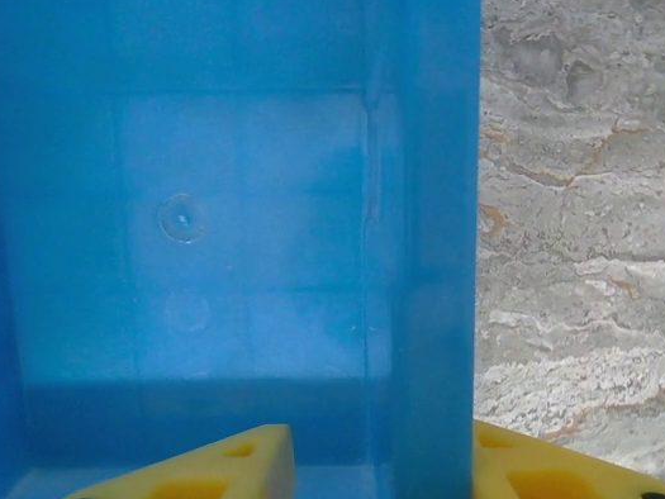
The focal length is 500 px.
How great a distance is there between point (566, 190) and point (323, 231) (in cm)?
8.6

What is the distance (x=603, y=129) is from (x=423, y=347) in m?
0.141

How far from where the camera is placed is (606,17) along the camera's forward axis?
0.525 ft

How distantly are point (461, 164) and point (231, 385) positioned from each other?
146 millimetres

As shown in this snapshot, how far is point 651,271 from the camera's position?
17.1 cm

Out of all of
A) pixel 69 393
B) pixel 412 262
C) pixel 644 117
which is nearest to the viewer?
pixel 412 262

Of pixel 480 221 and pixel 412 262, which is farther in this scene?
pixel 480 221

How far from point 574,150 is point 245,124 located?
4.46 inches

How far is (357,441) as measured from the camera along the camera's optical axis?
0.183 metres

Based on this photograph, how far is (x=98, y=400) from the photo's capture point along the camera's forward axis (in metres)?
0.187

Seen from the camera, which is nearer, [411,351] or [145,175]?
[411,351]

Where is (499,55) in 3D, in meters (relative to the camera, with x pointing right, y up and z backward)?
(0.056, 0.065, -0.163)

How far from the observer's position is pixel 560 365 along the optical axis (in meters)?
0.178

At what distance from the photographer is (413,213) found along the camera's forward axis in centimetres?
6.1

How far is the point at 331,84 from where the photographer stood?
16.4cm

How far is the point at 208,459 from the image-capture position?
0.076m

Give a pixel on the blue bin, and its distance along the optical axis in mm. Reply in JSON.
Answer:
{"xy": [422, 270], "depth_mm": 62}

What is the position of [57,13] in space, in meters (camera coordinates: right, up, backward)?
(-0.090, 0.078, -0.167)
